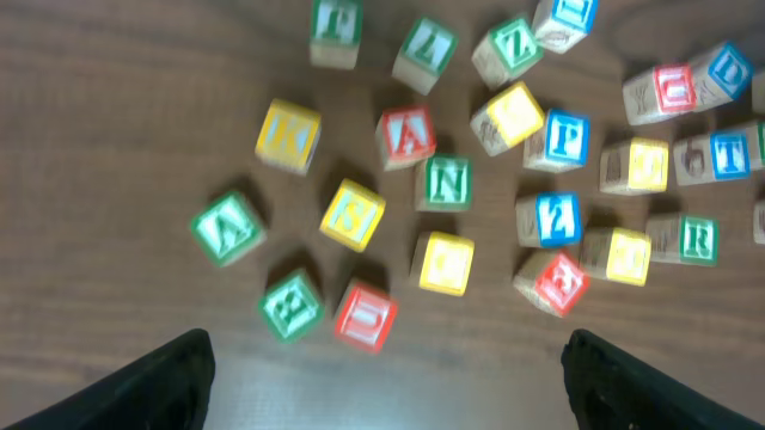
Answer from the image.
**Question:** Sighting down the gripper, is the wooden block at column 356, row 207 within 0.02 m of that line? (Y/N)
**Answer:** N

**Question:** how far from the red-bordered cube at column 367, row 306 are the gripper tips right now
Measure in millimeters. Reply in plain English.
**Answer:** Straight-line range from the fingertips to the red-bordered cube at column 367, row 306: 138 mm.

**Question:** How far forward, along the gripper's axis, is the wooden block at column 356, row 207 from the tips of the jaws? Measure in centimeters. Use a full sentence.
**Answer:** Along where the gripper points, the separation between its tips and the wooden block at column 356, row 207 is 14.1 cm.

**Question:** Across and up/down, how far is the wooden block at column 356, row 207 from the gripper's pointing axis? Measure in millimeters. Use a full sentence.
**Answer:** In the gripper frame, pointing the fingers straight at the wooden block at column 356, row 207 calls for a shift of 17 mm to the left and 26 mm down.

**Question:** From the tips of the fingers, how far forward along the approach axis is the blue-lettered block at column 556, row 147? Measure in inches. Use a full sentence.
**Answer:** For the fingertips to be even with the blue-lettered block at column 556, row 147, the arm must advance 7.0 in.

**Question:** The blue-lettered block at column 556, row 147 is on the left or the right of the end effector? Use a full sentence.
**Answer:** The blue-lettered block at column 556, row 147 is positioned to the gripper's right.

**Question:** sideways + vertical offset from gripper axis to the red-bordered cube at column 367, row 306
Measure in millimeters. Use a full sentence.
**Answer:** Aligning the claw with the red-bordered cube at column 367, row 306 in the end effector's frame takes 10 mm to the left and 78 mm down.

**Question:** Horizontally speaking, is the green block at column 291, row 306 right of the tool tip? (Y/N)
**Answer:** N

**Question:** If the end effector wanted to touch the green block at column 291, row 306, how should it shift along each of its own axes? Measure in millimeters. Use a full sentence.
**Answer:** In the end effector's own frame, reaching the green block at column 291, row 306 takes a move of 54 mm to the left, 74 mm down and 108 mm forward.

